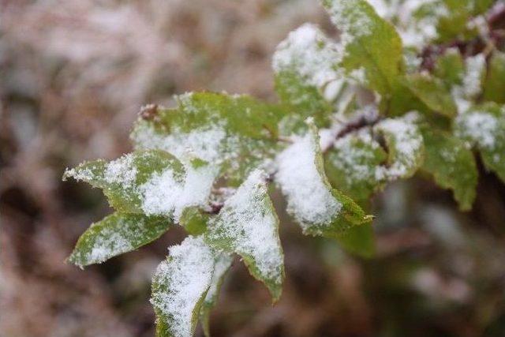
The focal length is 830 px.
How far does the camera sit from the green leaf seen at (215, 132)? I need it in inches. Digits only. 9.2
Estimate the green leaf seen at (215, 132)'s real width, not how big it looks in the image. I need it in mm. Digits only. 20
